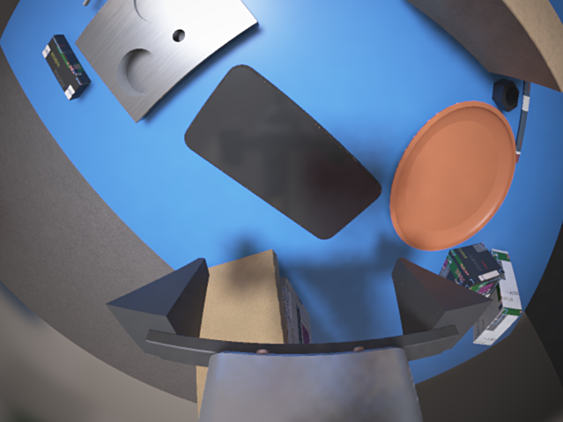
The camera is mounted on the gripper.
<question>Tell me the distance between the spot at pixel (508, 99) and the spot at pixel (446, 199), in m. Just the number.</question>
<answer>0.120</answer>
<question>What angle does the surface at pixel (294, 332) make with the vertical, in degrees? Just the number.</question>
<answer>0</answer>
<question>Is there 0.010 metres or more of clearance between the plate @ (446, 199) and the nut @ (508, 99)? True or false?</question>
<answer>false</answer>
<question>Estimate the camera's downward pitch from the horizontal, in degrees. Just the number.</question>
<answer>56</answer>
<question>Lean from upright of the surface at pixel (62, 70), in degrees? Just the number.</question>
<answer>90</answer>
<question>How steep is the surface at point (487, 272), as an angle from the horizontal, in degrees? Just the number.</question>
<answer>89</answer>
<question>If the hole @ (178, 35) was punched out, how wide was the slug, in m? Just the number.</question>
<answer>0.009</answer>
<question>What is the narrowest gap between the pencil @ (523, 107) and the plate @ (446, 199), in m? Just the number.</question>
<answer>0.008</answer>
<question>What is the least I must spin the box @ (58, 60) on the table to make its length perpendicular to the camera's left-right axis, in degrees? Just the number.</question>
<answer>27</answer>
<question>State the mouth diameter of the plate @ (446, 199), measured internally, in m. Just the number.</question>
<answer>0.148</answer>
